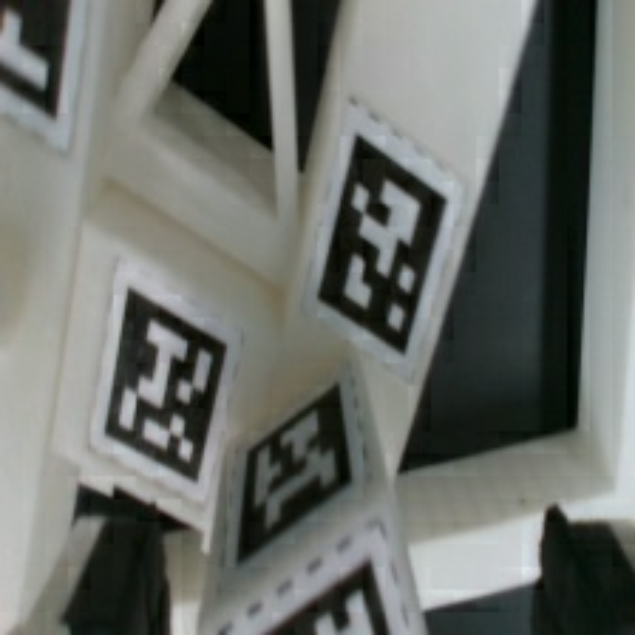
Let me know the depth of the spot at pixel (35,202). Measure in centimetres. 8.1 centimetres
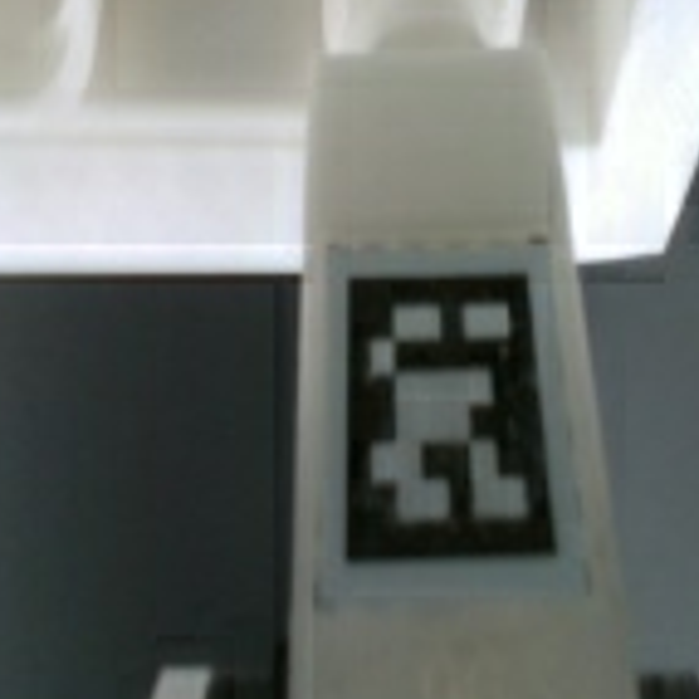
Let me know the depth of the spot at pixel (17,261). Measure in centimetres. 14.8 centimetres
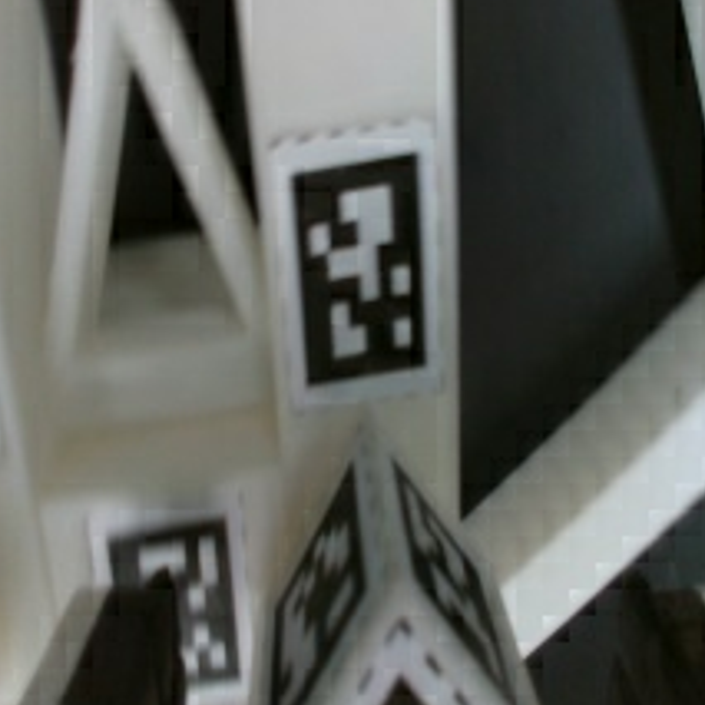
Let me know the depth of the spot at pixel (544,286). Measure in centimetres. 19.1 centimetres
